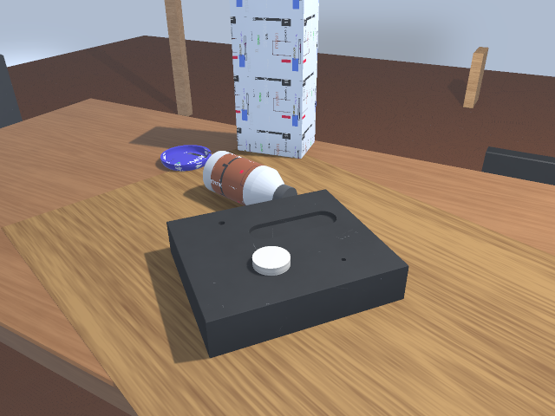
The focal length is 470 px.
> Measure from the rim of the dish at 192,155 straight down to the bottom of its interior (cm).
about 0.9 cm
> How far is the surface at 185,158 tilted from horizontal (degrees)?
about 0°
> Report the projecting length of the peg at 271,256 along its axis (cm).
about 0.8 cm
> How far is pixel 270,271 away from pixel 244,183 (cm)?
about 17.5 cm
